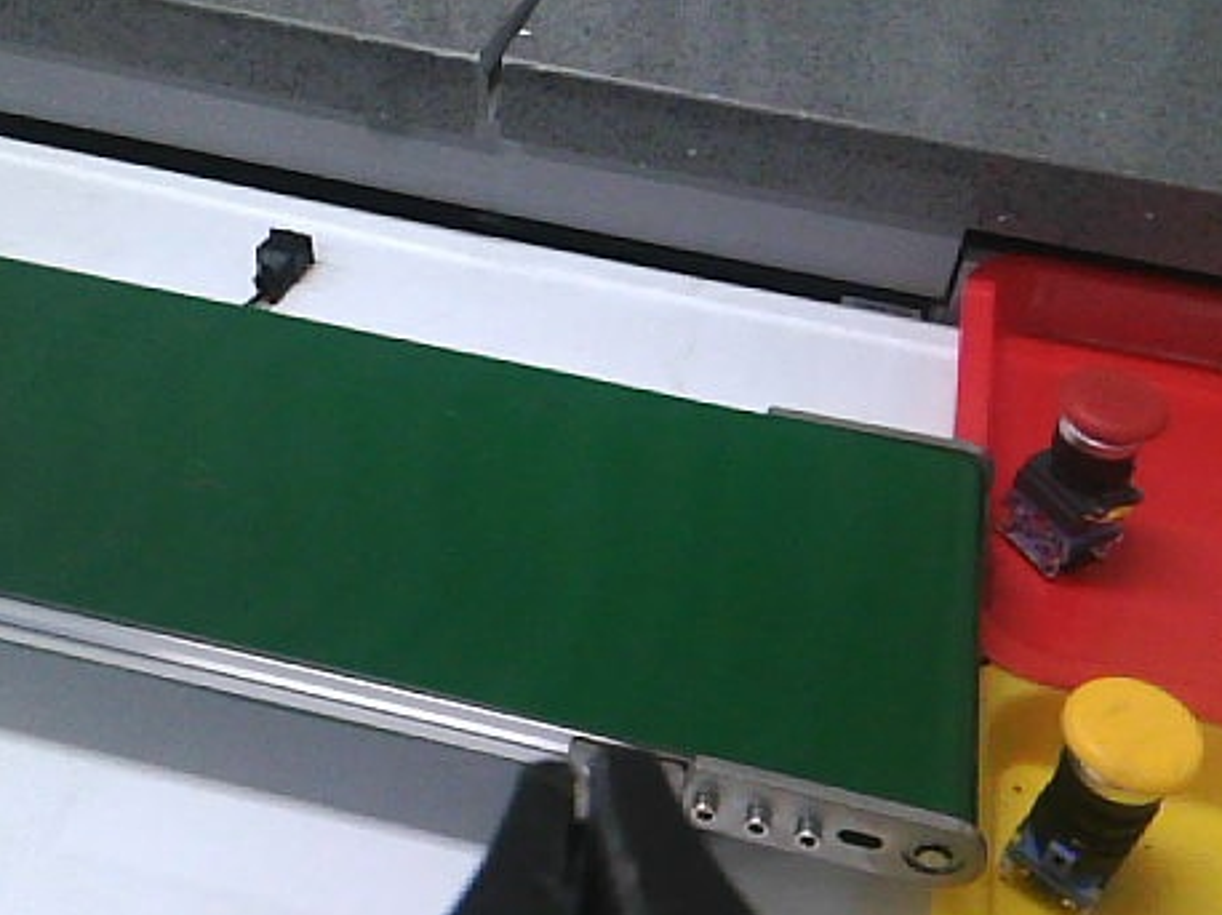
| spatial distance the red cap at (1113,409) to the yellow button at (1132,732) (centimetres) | 14 |
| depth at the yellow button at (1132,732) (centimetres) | 36 |
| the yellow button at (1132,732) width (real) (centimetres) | 4 |
